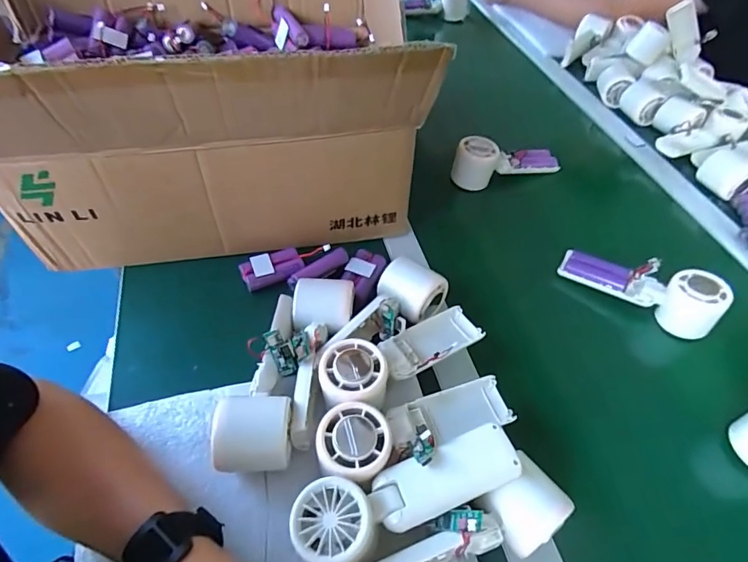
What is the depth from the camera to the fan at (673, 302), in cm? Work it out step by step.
Opposite edges: (569, 249), (717, 323)
Actual size parallel to the image plane ≈ 18.9 cm
Size in pixels = √((717 − 569)² + (323 − 249)²) = 165 px
Focal length ≈ 460 px
Distance from the camera = focal length × actual size / size in pixels = 460 × 18.9 / 165 = 52.7 cm
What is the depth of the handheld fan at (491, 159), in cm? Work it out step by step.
Opposite edges: (456, 148), (559, 169)
Actual size parallel to the image plane ≈ 15.2 cm
Size in pixels = √((559 − 456)² + (169 − 148)²) = 105 px
Distance from the camera = focal length × actual size / size in pixels = 460 × 15.2 / 105 = 66.6 cm
